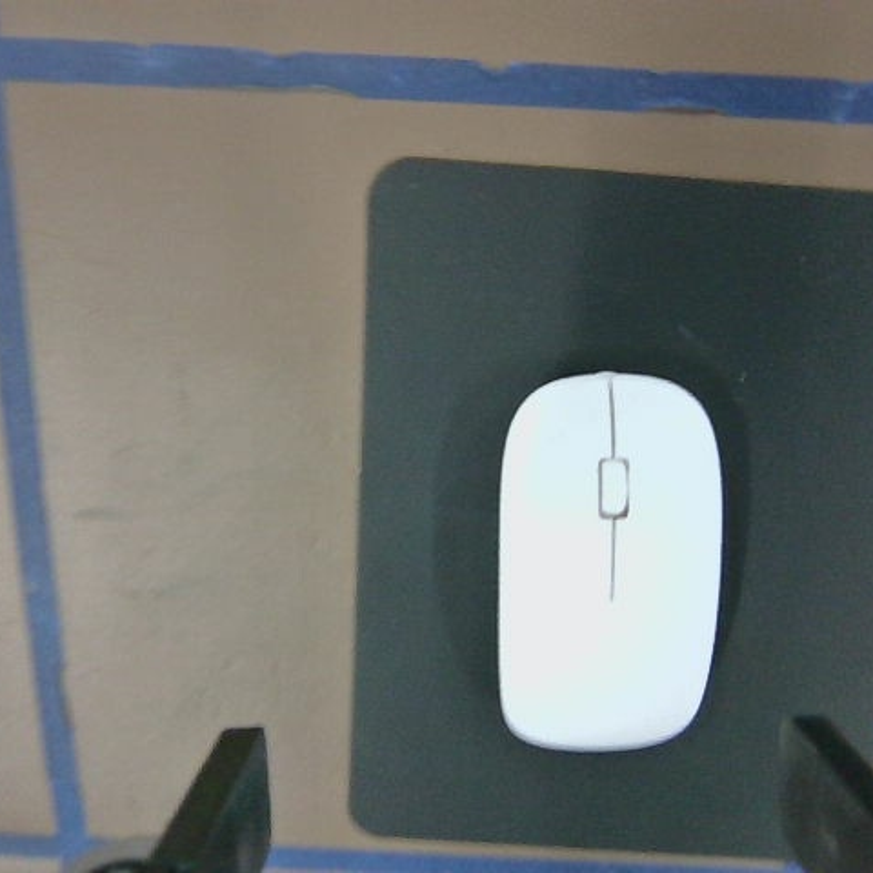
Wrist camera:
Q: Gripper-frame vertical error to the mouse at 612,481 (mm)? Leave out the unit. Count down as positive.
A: -41
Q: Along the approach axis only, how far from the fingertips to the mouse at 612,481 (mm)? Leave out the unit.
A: 63
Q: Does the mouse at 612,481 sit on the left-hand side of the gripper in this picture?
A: No.
